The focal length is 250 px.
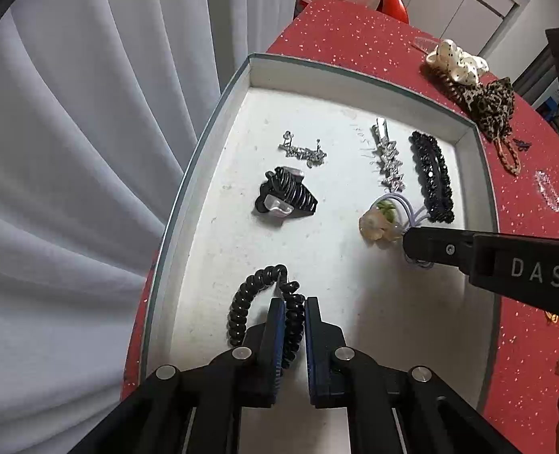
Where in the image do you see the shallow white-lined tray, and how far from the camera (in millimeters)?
(197,192), 139 millimeters

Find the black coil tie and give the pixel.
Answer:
(253,300)

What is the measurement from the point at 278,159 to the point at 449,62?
0.792ft

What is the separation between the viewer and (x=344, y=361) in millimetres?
71

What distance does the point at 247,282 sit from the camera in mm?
131

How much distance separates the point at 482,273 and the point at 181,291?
0.481ft

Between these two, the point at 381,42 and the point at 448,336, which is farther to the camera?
the point at 381,42

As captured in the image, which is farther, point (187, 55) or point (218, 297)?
point (187, 55)

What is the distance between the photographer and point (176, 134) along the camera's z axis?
37.8cm

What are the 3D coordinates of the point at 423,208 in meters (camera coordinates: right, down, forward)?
(0.105, -0.015, 0.159)

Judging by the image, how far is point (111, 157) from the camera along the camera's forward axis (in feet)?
0.848

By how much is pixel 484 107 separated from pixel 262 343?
0.318 meters

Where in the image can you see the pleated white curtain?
[72, 168]

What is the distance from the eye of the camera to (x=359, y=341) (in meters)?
0.129

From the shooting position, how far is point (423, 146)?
16.8 cm

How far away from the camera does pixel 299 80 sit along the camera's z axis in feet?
0.575

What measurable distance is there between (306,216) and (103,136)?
0.873ft

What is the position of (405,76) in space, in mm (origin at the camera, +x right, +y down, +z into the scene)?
(142, -177, 218)

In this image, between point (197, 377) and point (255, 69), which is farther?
point (255, 69)

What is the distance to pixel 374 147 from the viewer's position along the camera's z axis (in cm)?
17.2
